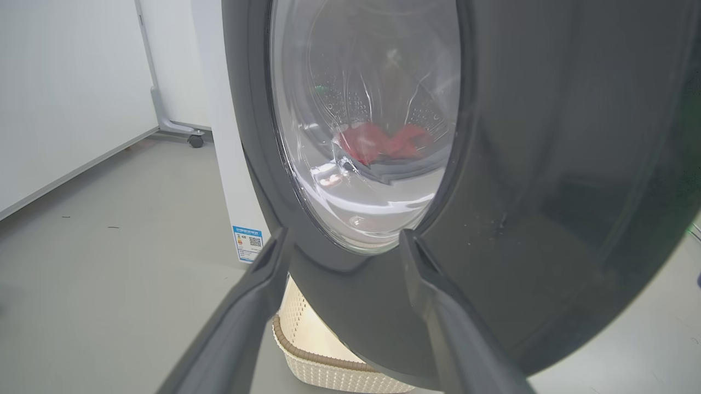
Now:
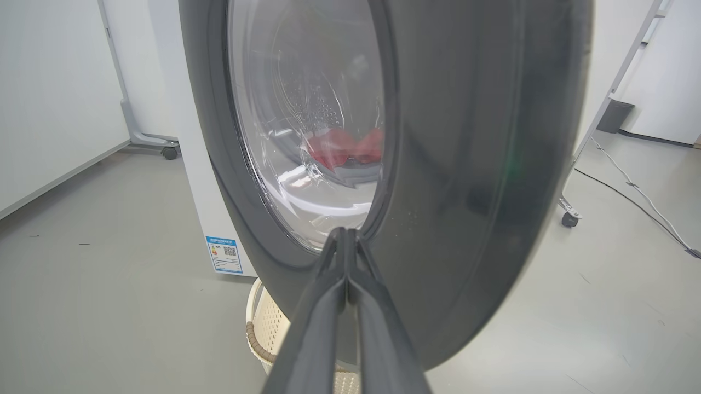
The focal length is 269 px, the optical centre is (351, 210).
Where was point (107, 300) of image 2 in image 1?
[134, 283]
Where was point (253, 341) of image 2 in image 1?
[280, 334]
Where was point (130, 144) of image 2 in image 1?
[158, 131]
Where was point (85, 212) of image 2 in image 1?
[114, 196]
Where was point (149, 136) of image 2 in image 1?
[176, 124]
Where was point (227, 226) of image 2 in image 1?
[255, 217]
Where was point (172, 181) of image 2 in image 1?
[198, 170]
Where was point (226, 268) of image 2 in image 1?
[250, 258]
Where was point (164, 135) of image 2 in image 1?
[191, 124]
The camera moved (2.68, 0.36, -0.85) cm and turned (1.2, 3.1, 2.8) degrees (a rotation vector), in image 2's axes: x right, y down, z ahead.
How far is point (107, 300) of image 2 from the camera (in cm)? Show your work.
Same point in image 1: (134, 283)
Lens distortion: too large to triangulate
Depth by eye ≈ 56.2 cm
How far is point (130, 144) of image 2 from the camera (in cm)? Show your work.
Same point in image 1: (158, 131)
Lens distortion: too large to triangulate
Depth by eye ≈ 113.8 cm
